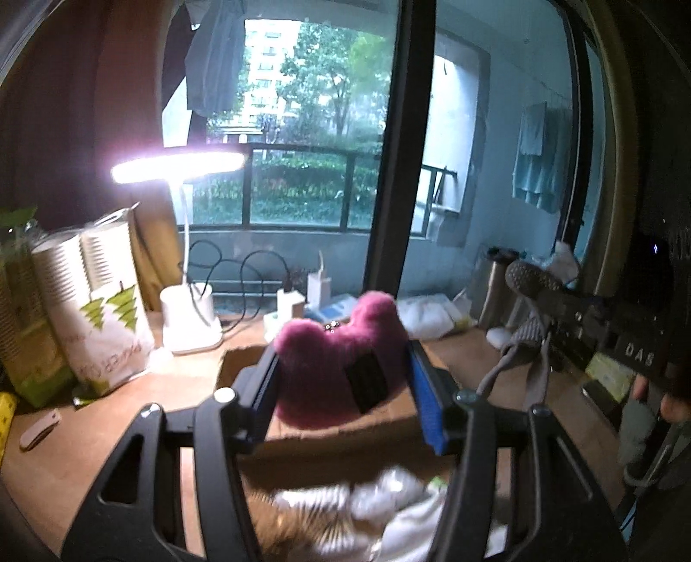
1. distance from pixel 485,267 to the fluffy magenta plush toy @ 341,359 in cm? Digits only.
47.6
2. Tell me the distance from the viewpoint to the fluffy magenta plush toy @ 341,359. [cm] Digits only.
10.7
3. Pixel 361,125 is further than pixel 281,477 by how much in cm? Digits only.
30.7
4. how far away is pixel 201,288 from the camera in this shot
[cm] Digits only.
39.6
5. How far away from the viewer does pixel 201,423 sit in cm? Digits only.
5.6
